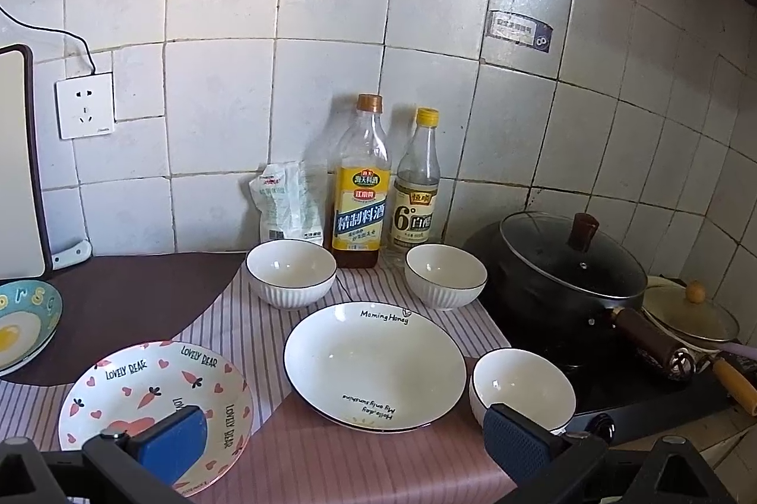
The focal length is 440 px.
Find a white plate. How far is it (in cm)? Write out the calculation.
Pixel: (374, 364)
Opposite edges: (284, 367), (465, 367)
Size in the image = 465 - 284 = 181 px
True size ~ 20.1 cm
Distance = focal length * true size / size in the image = 440 * 20.1 / 181 = 48.9 cm
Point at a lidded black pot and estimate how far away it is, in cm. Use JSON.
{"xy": [570, 270], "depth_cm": 54.3}
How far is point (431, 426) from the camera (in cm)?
45.2
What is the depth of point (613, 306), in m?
0.511
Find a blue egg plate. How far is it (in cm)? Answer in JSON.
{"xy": [2, 338], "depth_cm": 45.7}
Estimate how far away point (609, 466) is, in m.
0.079
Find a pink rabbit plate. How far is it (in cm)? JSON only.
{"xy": [145, 398], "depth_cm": 42.6}
